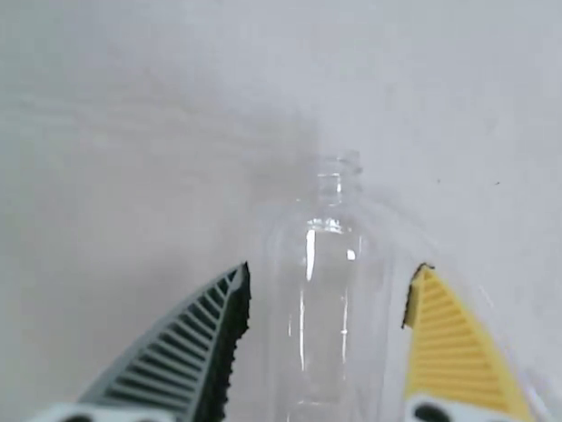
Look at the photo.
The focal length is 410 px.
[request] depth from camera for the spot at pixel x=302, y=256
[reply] Around 6.1 inches.
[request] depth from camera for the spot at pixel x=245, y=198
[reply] Around 5.9 inches.
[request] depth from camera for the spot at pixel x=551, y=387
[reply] Around 6.2 inches.
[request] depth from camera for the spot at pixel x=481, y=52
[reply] Around 5.1 inches.
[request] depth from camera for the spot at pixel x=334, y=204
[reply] Around 5.8 inches.
